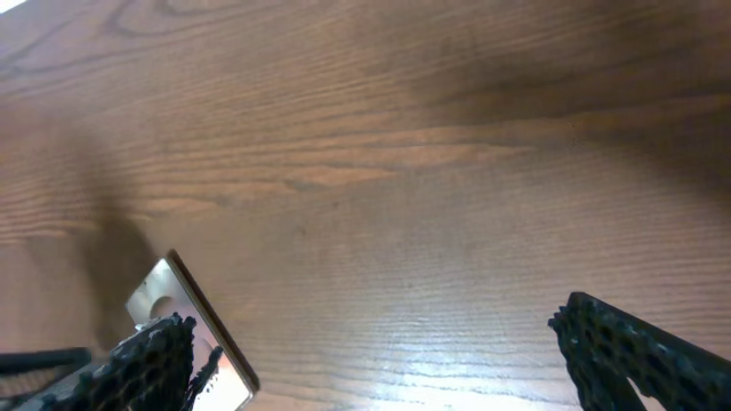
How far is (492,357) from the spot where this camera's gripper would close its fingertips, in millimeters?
206

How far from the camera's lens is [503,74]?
0.933 ft

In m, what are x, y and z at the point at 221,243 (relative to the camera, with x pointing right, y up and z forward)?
(-0.136, -0.038, 0.356)

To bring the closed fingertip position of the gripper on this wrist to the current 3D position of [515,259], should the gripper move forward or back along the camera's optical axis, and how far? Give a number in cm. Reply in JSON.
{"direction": "forward", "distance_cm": 17.0}

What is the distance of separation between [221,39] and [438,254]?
31.4 centimetres

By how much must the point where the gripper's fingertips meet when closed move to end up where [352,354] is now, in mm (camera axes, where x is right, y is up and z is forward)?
(-8, -87, 204)

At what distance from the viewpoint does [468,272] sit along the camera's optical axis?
0.275 metres

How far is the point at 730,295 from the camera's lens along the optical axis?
22.2cm

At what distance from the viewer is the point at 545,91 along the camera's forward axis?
0.893ft

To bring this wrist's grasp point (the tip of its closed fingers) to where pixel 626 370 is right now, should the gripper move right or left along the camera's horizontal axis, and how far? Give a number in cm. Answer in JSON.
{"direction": "right", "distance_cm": 5.1}

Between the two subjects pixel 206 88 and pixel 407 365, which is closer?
pixel 407 365

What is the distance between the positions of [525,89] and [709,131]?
0.378 feet

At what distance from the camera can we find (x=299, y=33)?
355 millimetres

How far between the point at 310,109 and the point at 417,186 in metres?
0.125

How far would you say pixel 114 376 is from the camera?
0.068 metres

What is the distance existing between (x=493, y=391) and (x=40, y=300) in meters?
0.509

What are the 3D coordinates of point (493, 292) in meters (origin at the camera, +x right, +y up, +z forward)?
(0.095, -0.064, 0.268)

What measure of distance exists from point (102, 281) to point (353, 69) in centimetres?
35.5

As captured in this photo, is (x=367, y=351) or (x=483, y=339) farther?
(x=367, y=351)

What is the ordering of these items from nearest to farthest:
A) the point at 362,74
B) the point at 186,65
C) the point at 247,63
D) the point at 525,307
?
the point at 525,307 → the point at 362,74 → the point at 247,63 → the point at 186,65

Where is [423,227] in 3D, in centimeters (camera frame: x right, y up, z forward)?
(4.8, -1.9, 29.1)

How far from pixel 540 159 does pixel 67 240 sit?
512mm

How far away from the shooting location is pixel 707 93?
0.238 meters

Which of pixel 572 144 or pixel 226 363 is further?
pixel 226 363

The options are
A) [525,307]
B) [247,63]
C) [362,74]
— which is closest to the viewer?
[525,307]

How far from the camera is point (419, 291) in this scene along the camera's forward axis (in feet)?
0.938

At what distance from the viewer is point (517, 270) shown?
0.264 m
